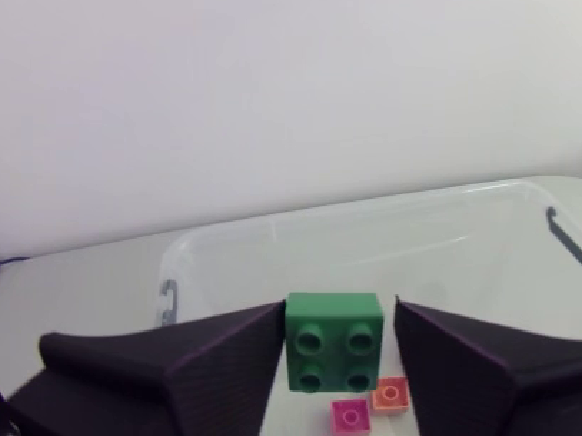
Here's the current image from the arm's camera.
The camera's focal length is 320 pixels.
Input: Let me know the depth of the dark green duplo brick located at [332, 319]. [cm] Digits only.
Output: 9.5
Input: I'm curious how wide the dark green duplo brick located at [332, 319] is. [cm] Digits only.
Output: 3.0
